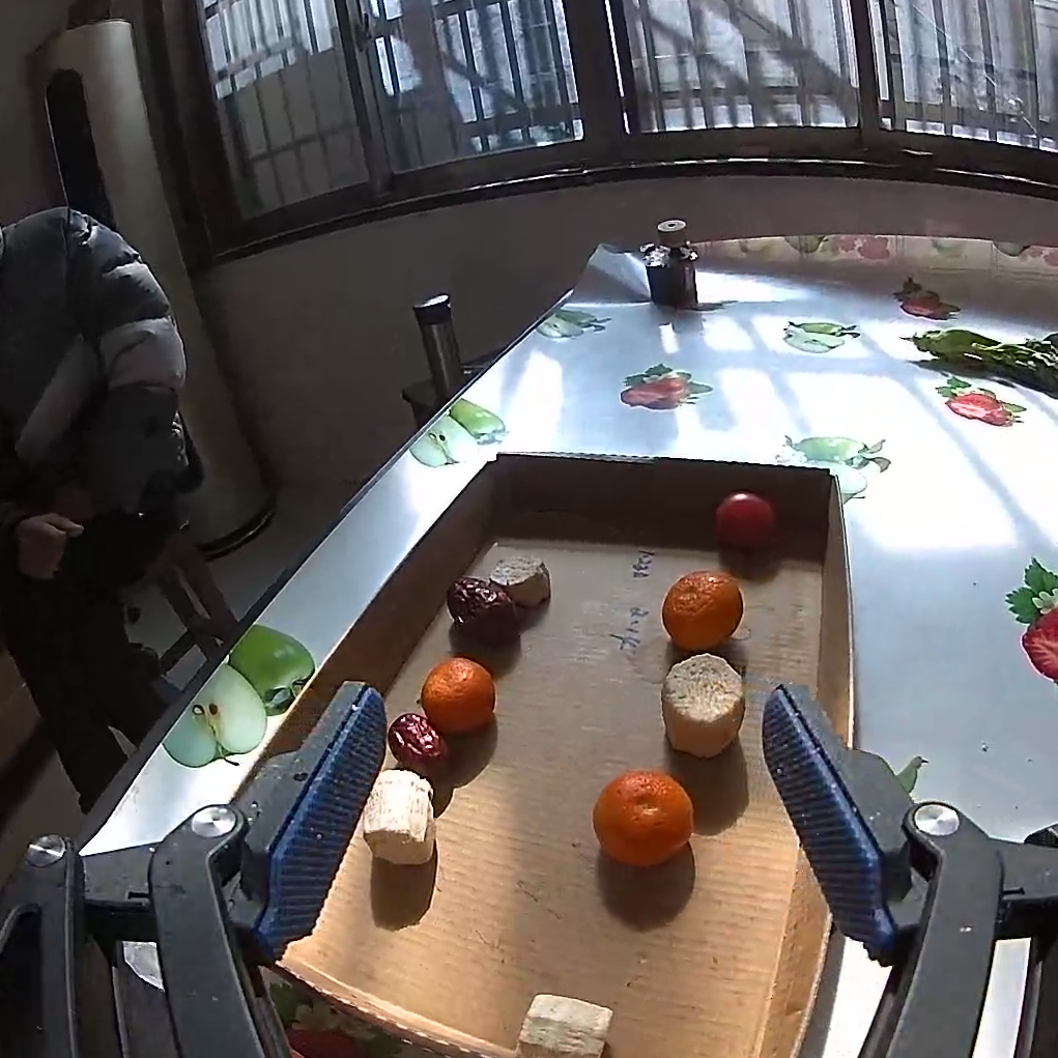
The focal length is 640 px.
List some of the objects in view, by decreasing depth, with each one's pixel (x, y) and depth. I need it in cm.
black cylindrical container: [433, 315], 117.8 cm
black cylindrical container: [669, 261], 67.6 cm
red tomato: [746, 521], 31.8 cm
white yam piece: [525, 579], 31.1 cm
dried red date: [481, 608], 28.9 cm
orange tangerine: [701, 610], 26.3 cm
orange tangerine: [458, 695], 24.6 cm
dried red date: [413, 741], 23.5 cm
white yam piece: [703, 698], 22.0 cm
white yam piece: [398, 821], 19.9 cm
orange tangerine: [641, 819], 18.7 cm

